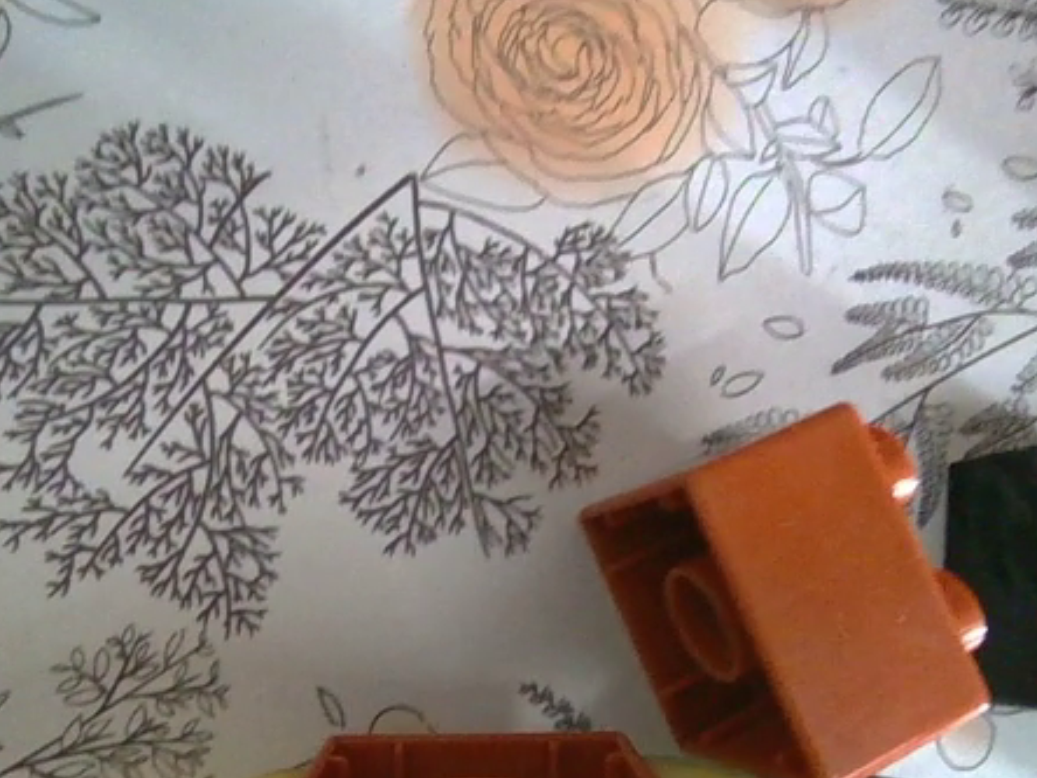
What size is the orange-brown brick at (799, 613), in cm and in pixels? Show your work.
Physical size ~ 3.1 cm
Endpoints: (730, 454), (871, 775)
Size in the image = sqrt((871 - 730)**2 + (775 - 454)**2) = 351 px
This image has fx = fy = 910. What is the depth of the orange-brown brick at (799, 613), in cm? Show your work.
Depth = focal length * physical size / size in the image = 910 * 3.1 / 351 = 8.0 cm
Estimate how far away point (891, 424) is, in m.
0.121
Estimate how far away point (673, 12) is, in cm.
12.4
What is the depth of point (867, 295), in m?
0.123
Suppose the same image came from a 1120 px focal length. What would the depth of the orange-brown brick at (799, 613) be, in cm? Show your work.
Depth = focal length * physical size / size in the image = 1120 * 3.1 / 351 = 9.9 cm
